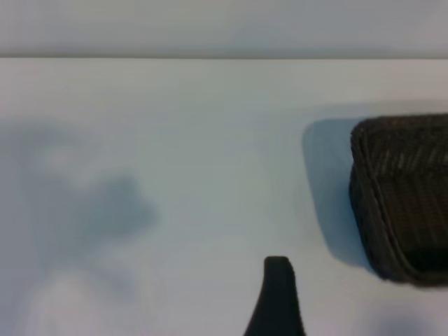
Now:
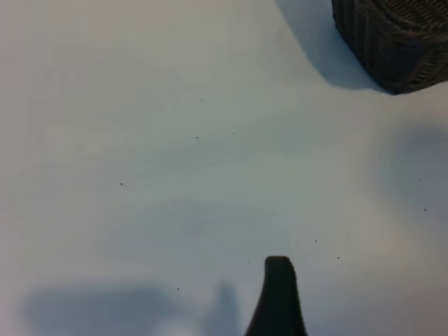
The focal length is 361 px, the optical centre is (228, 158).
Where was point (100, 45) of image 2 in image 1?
[138, 160]
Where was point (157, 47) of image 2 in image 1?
[192, 175]
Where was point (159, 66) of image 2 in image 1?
[190, 200]
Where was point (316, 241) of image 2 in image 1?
out of view
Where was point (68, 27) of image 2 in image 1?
[110, 128]
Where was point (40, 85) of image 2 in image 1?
[73, 198]
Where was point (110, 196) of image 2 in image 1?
out of view
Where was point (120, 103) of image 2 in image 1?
[145, 239]
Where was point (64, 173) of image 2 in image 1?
[80, 314]
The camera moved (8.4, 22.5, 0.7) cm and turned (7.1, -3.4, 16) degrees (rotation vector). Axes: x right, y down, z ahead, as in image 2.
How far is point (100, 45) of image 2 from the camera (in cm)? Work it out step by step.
Match in image 1: (138, 160)
Lens distortion: small
Without the rotation = (138, 160) rotated by (-7.1, 3.4, -16) degrees = (169, 226)
Parallax in y = 226 - 45 = 181 px
Pixels from centre = 226 - 158 = 68 px
Depth = (focal length × move down - pixels from centre × move ahead) / parallax = (361 × 22.5 - 68 × 0.7) / 181 = (8122.5 - 47.6) / 181 = 8074.9 / 181 = 44.6 cm
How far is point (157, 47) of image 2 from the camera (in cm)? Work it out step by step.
Match in image 1: (192, 175)
Lens distortion: small
Without the rotation = (192, 175) rotated by (-7.1, 3.4, -16) degrees = (225, 226)
Parallax in y = 226 - 47 = 179 px
Pixels from centre = 226 - 158 = 68 px
Depth = (focal length × move down - pixels from centre × move ahead) / parallax = (361 × 22.5 - 68 × 0.7) / 179 = (8122.5 - 47.6) / 179 = 8074.9 / 179 = 45.1 cm
